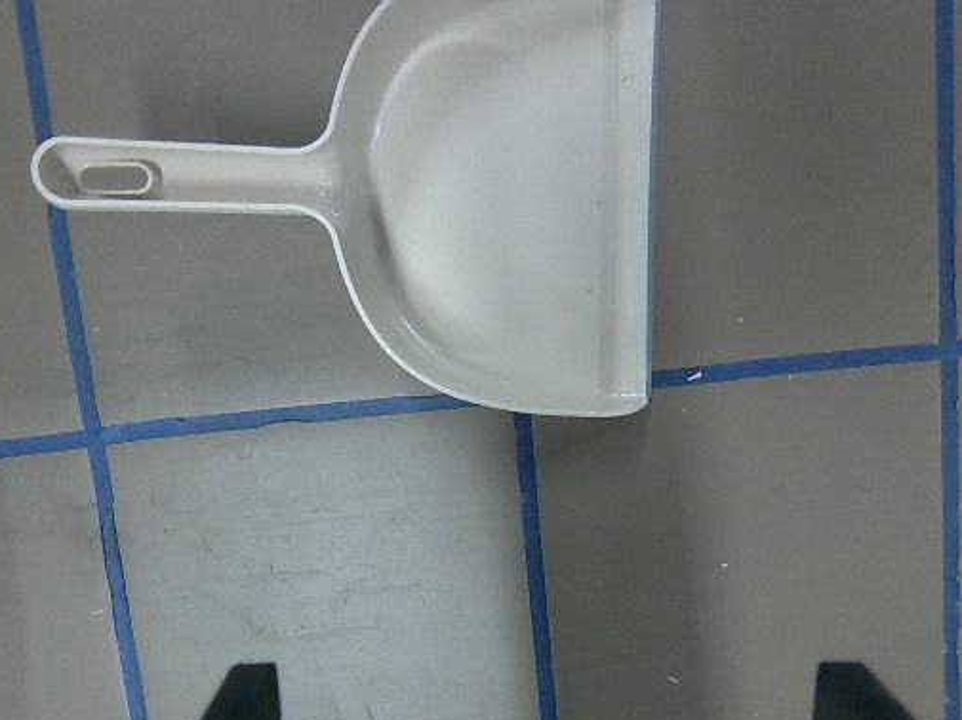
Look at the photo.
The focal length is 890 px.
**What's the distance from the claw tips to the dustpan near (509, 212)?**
approx 0.360 m

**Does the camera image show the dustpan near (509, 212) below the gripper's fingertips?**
no

